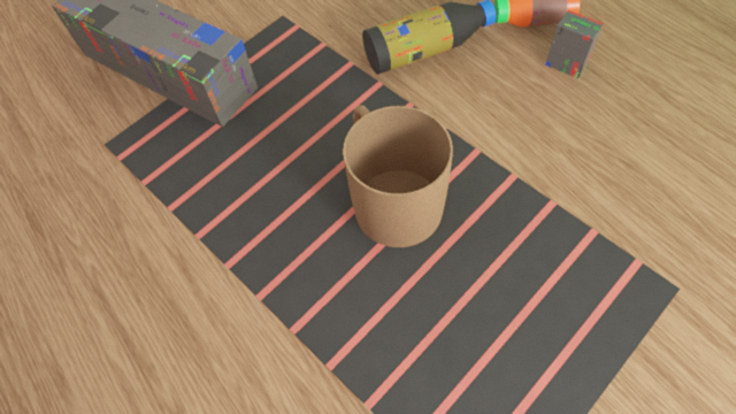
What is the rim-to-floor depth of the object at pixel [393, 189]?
11 cm
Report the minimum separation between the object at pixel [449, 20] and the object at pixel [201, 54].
14 cm
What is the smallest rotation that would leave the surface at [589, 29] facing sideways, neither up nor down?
89°
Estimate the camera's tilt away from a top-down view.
30°
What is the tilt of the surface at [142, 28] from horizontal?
0°
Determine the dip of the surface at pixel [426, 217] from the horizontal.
89°
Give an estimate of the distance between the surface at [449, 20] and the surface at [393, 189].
22 cm
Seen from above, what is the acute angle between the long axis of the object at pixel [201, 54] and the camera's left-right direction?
32°
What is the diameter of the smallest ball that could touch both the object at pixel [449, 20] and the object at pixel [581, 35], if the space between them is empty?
8 cm
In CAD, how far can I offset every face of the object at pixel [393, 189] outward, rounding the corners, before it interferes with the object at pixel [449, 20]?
10 cm
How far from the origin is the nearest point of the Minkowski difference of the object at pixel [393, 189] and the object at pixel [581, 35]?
22 cm
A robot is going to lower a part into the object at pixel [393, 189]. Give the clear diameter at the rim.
10 cm
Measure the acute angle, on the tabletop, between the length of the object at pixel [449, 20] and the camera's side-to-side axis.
22°
